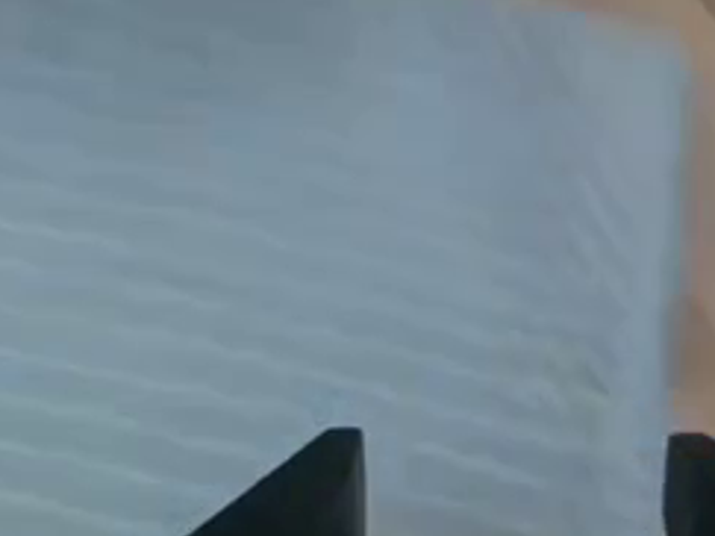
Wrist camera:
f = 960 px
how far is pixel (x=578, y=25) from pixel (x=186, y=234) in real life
100 mm

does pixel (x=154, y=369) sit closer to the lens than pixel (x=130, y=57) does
yes

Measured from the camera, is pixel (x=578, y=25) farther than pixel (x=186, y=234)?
yes

